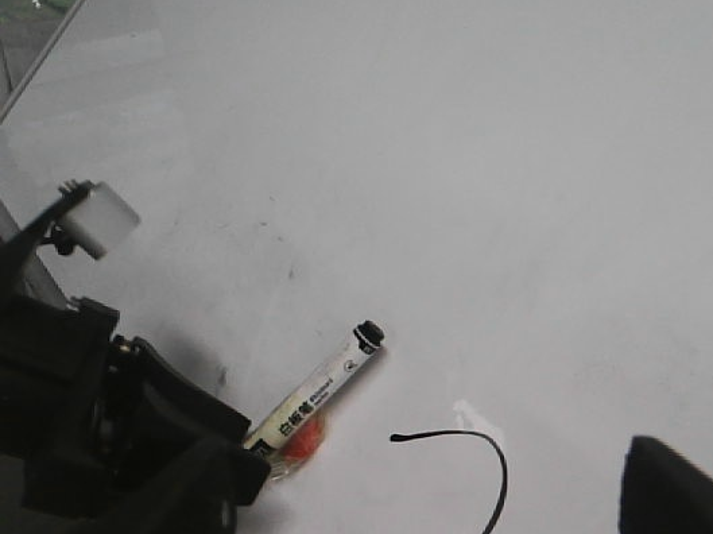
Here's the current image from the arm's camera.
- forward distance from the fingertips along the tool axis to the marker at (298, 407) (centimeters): 19.1
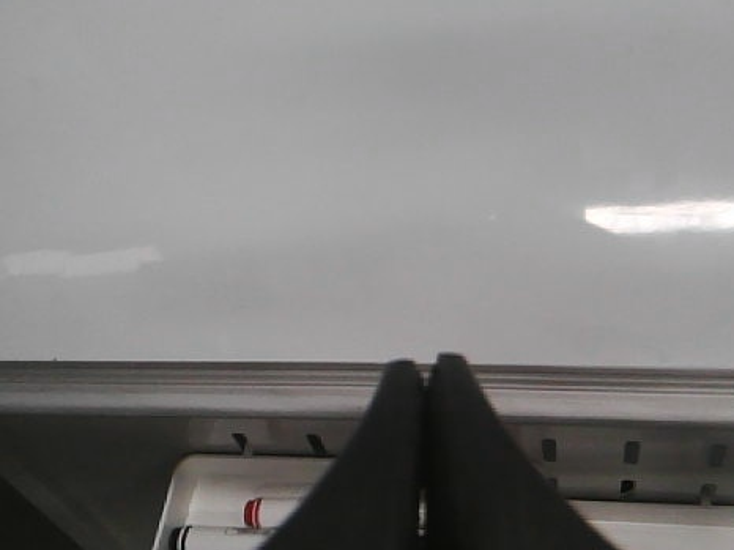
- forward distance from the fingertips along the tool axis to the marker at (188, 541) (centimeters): 21.2
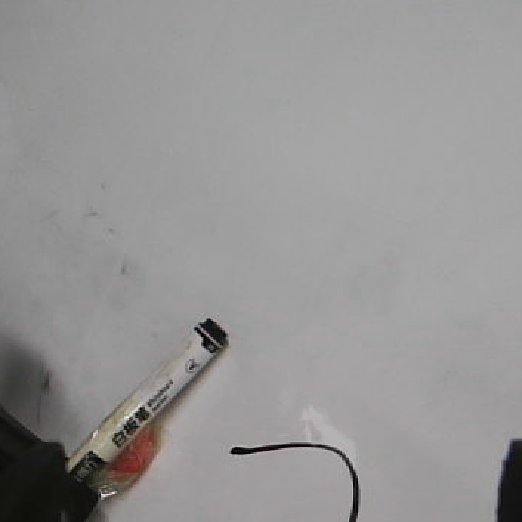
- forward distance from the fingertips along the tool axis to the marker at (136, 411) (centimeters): 19.1
